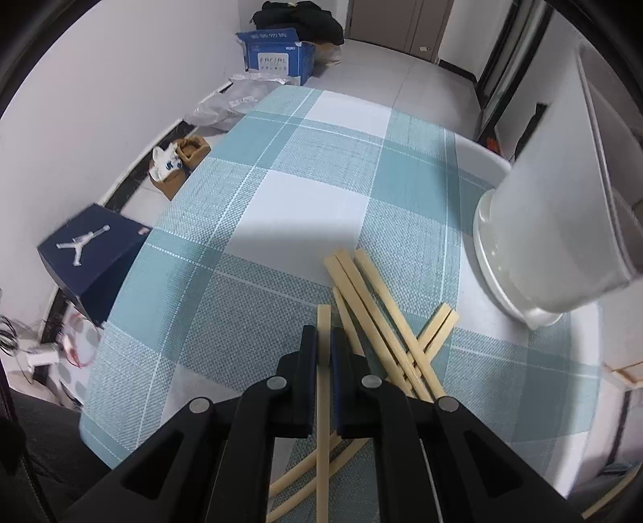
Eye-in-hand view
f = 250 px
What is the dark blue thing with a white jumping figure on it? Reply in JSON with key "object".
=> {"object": "box"}
Find out if point (190, 250) is farther than 6 cm from the camera
Yes or no?
=> yes
I want to know how far point (166, 311) is from the pale wooden chopstick located at (323, 322). In cm, please. Leave out the unit.
=> 9.1
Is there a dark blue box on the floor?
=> Yes, a dark blue box sits on the floor at the left.
distance from camera to point (338, 477)? In cm, please. Leave out the unit.
=> 9.8
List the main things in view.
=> Wooden sticks, gripper, table with cloth, white container, boxes, shoes, plastic bag, door
The checked tablecloth located at (281, 225) closer than the pale wooden chopstick located at (323, 322)? Yes or no?
=> no
